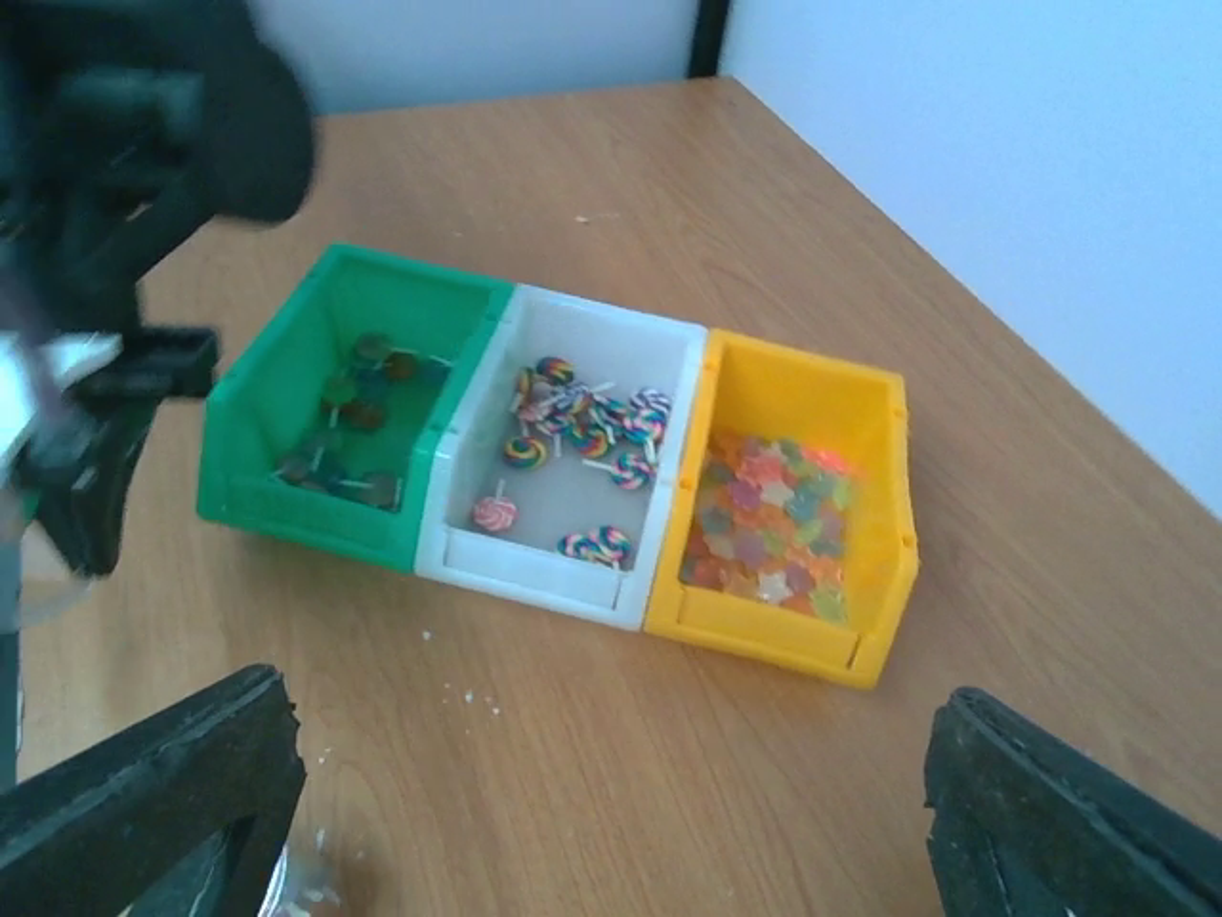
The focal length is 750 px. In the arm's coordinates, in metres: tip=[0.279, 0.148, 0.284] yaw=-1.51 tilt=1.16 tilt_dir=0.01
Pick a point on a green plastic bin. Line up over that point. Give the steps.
Green plastic bin: pixel (440, 314)
Going straight down, the gripper lands: below the image
Offset right in the image ≈ -0.093 m
Offset up in the image ≈ 0.340 m
Image right, in the arm's axes = (cos(yaw), sin(yaw)) = (cos(-1.51), sin(-1.51)) = (0.061, -0.998)
Image up, in the arm's axes = (-sin(yaw), cos(yaw)) = (0.998, 0.061)
Move = offset right × image right + offset up × image up = -0.093 × (0.061, -0.998) + 0.340 × (0.998, 0.061) = (0.334, 0.114) m
Target = tip + move = (0.279, 0.148) + (0.334, 0.114) = (0.613, 0.262) m
Distance to move = √(0.334² + 0.114²) = 0.353 m
Lined up already (within 0.02 m)? 0.353 ≥ 0.02, so no
